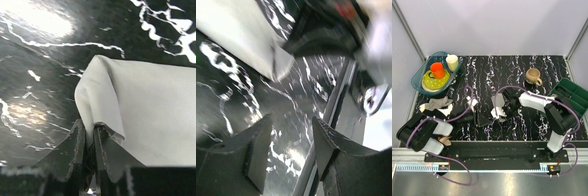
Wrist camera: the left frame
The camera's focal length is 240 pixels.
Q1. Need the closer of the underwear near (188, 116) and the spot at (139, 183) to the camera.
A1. The spot at (139, 183).

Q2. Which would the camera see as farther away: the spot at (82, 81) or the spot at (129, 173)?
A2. The spot at (82, 81).

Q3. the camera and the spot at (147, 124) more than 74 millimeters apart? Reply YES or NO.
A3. YES.

